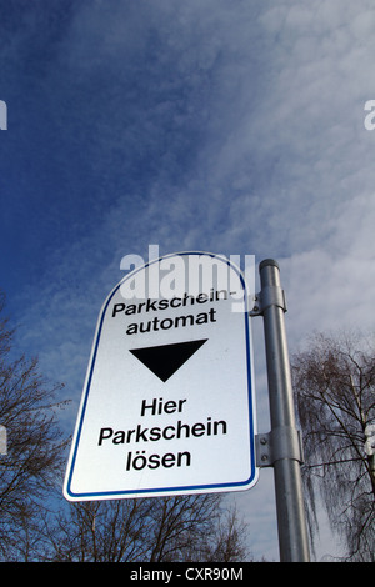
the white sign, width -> 0.43 m
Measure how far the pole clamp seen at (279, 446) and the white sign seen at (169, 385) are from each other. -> 0.33 m
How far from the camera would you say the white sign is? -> 1.69 m
